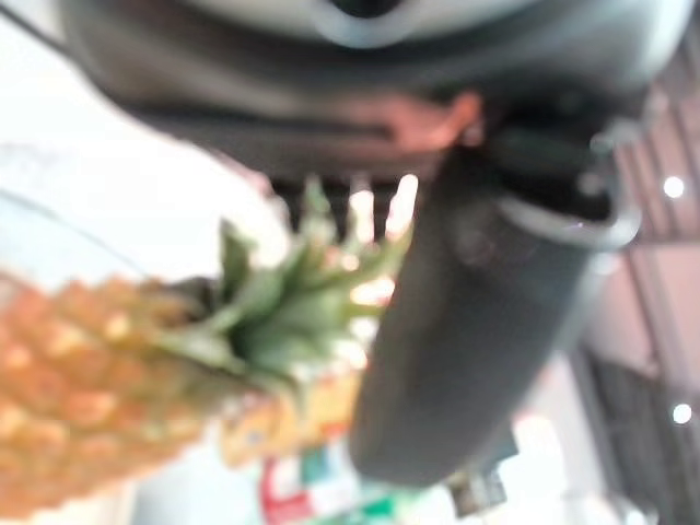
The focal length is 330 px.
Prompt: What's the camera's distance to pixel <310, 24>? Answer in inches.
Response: 2.0

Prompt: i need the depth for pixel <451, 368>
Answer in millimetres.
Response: 62

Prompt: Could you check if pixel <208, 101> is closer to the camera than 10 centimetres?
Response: Yep

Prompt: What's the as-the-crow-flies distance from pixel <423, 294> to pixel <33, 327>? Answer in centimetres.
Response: 13.7

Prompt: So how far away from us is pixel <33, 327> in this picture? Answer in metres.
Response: 0.114

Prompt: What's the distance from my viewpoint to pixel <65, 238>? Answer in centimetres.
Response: 21.5

